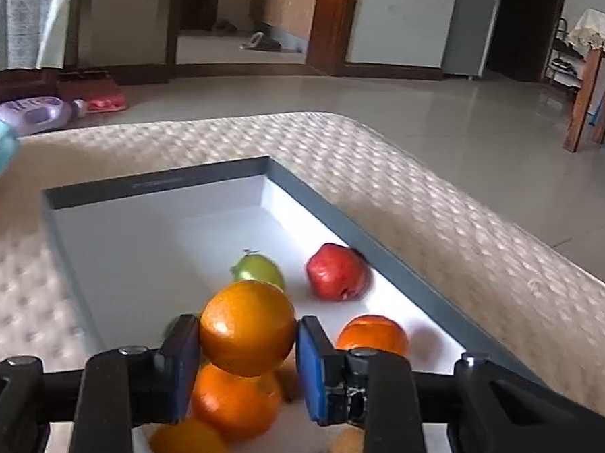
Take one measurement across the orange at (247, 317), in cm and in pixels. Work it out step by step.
Actual size ≈ 2.8 cm
Edge pixels: (247, 281), (247, 375)
Size in the image = 375 - 281 = 94 px
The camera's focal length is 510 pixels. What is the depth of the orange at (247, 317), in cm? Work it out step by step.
Distance = focal length × actual size / size in the image = 510 × 2.8 / 94 = 15.2 cm
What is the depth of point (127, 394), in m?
0.08
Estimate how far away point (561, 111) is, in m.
3.08
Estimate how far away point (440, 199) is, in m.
0.45
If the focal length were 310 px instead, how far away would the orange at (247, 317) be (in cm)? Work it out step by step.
Distance = focal length × actual size / size in the image = 310 × 2.8 / 94 = 9.2 cm
